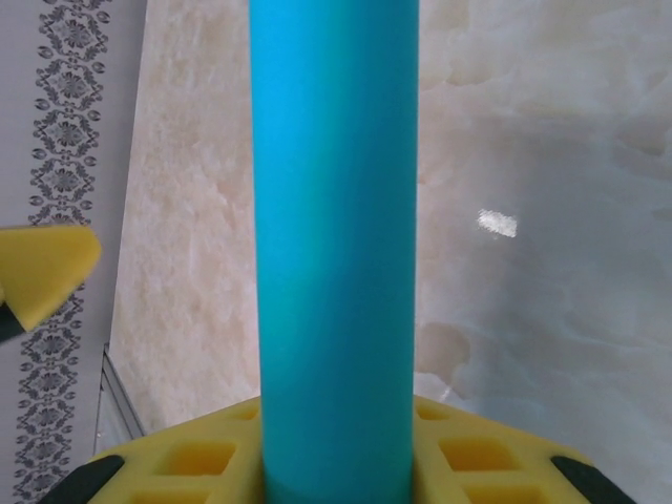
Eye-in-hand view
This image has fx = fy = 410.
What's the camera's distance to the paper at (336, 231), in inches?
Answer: It's about 2.0 in away.
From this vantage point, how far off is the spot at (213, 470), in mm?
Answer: Around 69 mm.
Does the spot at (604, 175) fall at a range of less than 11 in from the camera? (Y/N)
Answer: Y.
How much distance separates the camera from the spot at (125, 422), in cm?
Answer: I'd say 51.4 cm.
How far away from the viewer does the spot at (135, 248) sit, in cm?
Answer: 50.0 cm or so.
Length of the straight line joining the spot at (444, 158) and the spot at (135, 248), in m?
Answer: About 0.435 m apart.
